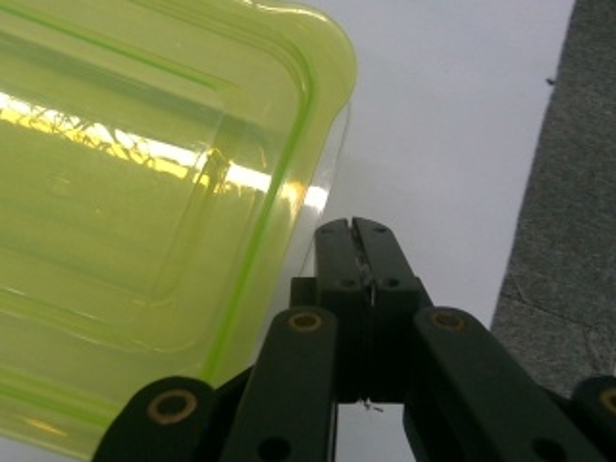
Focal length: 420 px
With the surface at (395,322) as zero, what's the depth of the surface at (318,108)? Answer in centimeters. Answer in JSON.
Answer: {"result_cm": 8.4}
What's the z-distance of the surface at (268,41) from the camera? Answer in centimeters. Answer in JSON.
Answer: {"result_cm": 16.4}
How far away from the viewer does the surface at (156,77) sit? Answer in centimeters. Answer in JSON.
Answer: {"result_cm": 15.7}
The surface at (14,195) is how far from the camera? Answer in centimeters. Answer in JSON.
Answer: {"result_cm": 13.9}
